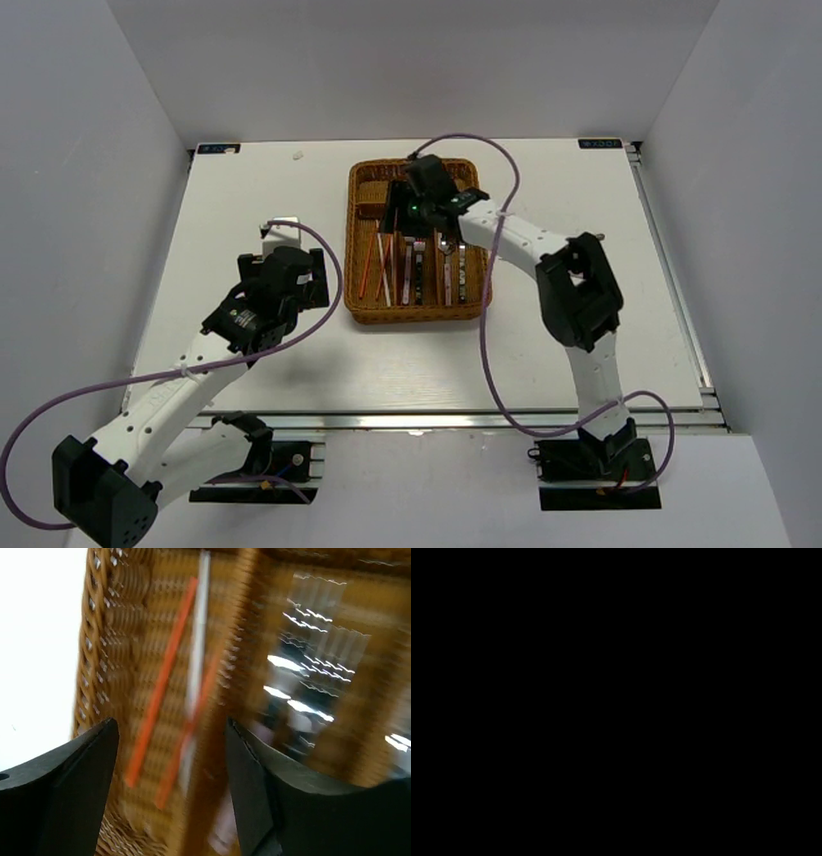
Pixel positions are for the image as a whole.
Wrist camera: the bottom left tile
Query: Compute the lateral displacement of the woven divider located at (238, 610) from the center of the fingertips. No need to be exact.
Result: right: 3 centimetres
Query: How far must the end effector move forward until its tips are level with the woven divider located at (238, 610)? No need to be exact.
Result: approximately 5 centimetres
